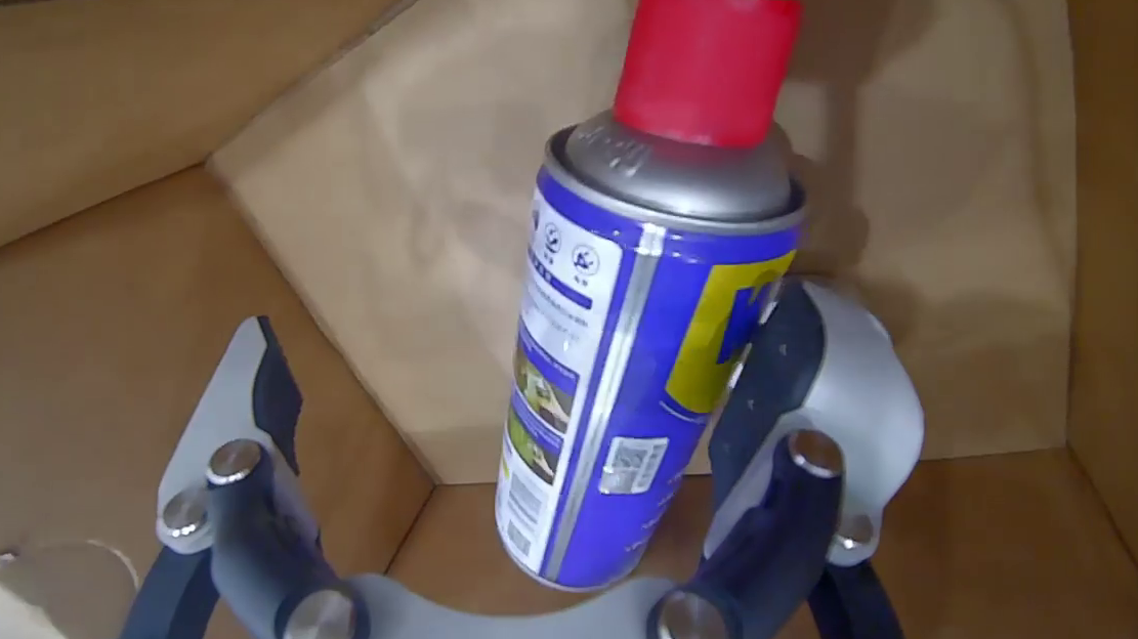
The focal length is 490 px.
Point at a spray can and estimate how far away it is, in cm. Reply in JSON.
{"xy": [647, 346], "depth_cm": 10.8}
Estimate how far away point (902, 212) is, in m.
0.14
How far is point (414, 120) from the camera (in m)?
0.17
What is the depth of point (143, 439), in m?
0.18
